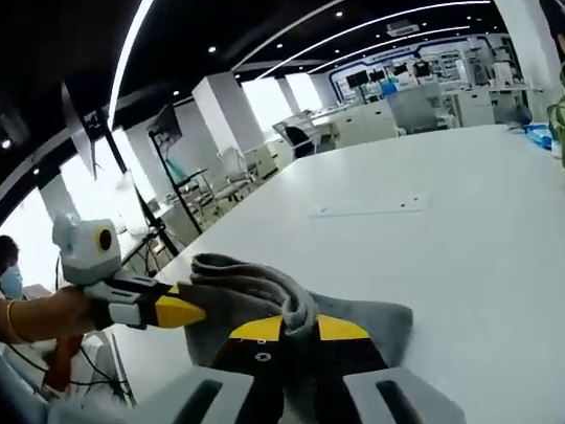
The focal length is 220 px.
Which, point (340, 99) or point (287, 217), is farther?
point (340, 99)

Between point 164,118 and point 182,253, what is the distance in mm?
1523

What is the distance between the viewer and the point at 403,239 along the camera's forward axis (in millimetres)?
323

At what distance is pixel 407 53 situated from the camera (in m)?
4.306

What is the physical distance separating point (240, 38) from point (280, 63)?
2.294 meters

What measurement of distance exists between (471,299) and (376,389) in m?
0.234

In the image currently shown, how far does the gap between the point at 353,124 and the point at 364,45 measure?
4908mm

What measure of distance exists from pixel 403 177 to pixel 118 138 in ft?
17.257

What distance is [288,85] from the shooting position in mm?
5773

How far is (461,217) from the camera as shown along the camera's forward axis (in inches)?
11.21

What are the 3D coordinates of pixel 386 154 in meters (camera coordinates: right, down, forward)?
(0.368, -0.208, 0.707)

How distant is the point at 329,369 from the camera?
0.059 meters

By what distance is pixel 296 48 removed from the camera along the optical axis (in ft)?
14.925

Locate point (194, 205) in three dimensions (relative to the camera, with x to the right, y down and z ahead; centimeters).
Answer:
(-101.7, -7.6, 240.2)

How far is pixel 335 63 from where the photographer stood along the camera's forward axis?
5.753 meters

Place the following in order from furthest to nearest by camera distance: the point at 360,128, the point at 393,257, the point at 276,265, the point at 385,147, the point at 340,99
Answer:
the point at 340,99, the point at 360,128, the point at 385,147, the point at 276,265, the point at 393,257

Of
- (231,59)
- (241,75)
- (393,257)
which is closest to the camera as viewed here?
(393,257)

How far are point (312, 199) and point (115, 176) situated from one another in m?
4.441

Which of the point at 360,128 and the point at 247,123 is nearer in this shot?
the point at 360,128

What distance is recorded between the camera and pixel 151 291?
19.8 cm

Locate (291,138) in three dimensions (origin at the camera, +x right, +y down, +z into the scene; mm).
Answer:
(102, -889, 2579)

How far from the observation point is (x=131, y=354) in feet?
1.078
